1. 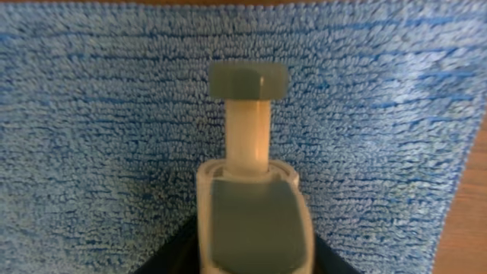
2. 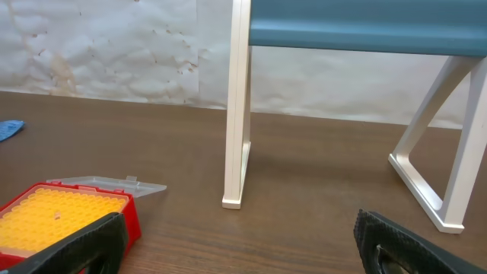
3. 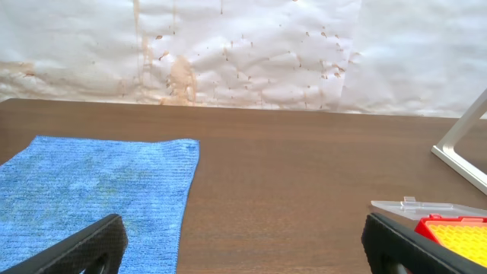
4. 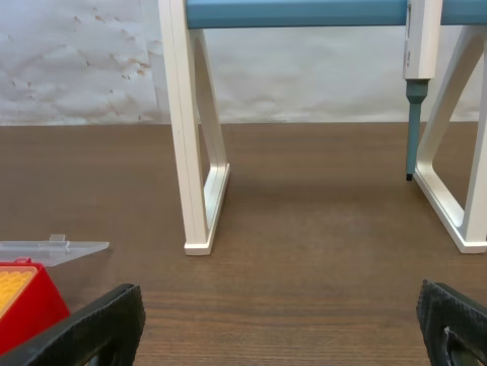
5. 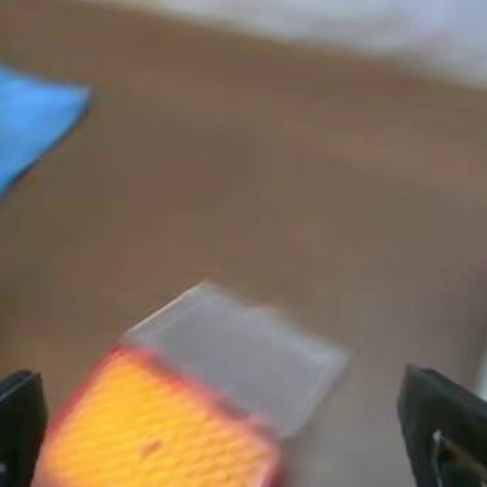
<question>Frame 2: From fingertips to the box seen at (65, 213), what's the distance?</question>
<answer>About 25.1 cm.</answer>
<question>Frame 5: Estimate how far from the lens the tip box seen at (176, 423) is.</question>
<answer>That's 27.1 cm.</answer>
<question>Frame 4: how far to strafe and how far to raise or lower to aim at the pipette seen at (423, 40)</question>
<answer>Approximately 10.6 cm right and 5.1 cm up.</answer>
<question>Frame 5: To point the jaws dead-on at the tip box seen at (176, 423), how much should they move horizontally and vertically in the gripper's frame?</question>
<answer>Shift 2.9 cm left and 15.1 cm down.</answer>
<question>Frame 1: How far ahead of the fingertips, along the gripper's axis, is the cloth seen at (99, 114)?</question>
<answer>Estimated 0.9 cm.</answer>
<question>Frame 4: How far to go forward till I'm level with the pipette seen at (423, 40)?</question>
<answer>About 20.8 cm, forward only.</answer>
